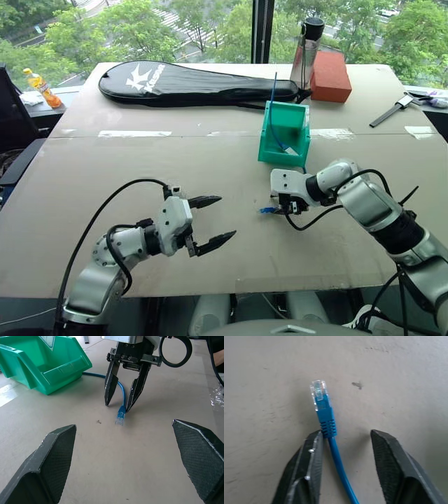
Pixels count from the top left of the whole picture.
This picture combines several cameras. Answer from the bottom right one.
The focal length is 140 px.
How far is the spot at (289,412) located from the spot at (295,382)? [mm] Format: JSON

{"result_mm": 26}

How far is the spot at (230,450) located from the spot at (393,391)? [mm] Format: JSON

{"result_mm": 135}

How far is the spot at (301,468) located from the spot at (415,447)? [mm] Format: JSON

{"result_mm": 90}

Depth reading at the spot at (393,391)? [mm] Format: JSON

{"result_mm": 115}

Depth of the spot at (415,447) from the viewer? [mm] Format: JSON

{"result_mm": 107}

